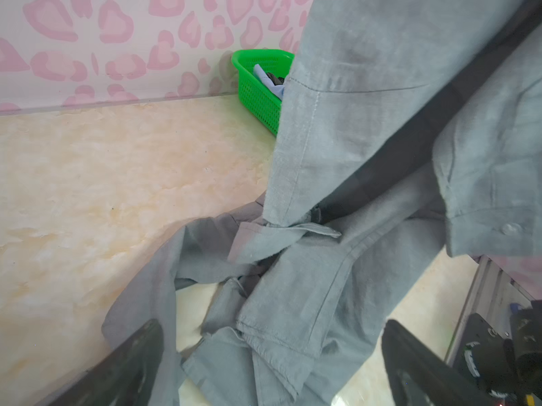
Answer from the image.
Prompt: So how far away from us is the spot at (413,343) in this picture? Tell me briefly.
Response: 7.6 cm from the camera.

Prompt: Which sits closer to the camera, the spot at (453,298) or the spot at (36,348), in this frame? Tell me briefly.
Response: Going with the spot at (36,348).

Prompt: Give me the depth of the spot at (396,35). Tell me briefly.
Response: It's roughly 12.5 cm from the lens.

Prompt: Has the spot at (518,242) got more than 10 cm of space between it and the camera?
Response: yes

